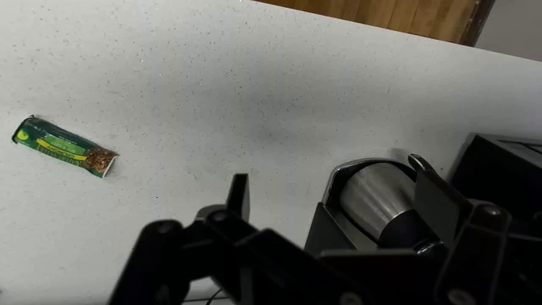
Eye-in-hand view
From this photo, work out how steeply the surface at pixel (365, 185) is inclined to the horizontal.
approximately 83°
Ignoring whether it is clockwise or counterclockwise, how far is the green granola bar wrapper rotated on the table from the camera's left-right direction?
approximately 41°
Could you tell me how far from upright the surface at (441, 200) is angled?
approximately 15°
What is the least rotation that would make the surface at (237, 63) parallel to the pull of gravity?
approximately 90°
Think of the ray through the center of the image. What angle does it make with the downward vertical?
approximately 32°
